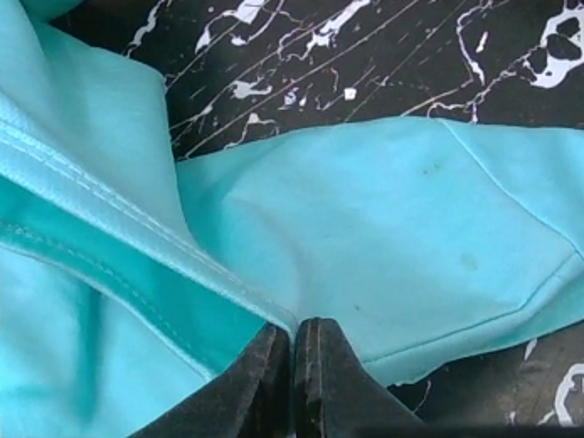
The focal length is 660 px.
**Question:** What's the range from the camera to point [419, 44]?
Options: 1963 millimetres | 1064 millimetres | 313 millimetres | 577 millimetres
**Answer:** 313 millimetres

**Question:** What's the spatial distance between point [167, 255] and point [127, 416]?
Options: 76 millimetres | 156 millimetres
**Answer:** 156 millimetres

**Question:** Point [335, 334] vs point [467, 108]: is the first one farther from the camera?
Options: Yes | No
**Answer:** No

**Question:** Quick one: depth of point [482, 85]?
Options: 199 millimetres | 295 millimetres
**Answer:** 295 millimetres

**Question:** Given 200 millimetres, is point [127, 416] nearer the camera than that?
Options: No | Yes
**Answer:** No

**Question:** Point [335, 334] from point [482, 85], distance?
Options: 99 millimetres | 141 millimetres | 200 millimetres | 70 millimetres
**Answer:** 200 millimetres

